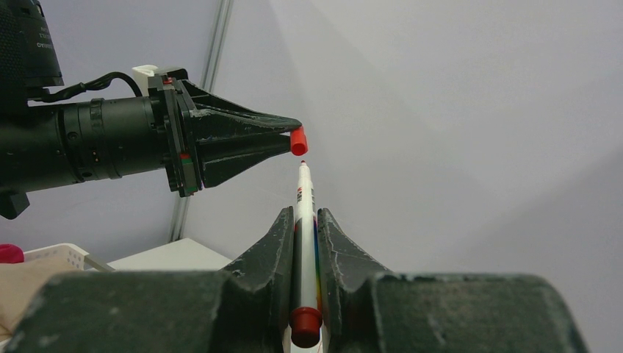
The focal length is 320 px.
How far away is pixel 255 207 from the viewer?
36.34 inches

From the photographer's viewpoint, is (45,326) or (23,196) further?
(23,196)

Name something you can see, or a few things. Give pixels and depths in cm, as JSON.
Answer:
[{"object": "white marker", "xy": [304, 220], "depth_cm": 13.7}]

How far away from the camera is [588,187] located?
62.7cm

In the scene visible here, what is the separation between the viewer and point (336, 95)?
80.9 cm

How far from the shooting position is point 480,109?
27.14 inches

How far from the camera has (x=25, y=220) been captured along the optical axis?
629mm

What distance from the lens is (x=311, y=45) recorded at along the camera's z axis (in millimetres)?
822

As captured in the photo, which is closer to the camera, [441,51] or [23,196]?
[23,196]

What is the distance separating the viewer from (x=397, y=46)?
744 mm

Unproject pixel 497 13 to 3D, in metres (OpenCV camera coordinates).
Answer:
(0.394, -0.343, 0.660)

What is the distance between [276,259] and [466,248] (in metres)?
0.75

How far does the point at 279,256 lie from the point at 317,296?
0.073 ft

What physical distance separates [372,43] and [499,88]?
0.30 metres

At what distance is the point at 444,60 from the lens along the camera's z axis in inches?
27.89

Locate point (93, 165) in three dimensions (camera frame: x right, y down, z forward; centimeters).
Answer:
(-14.9, -0.8, 21.7)

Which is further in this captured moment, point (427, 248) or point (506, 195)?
point (427, 248)

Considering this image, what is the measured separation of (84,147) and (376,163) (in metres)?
0.66
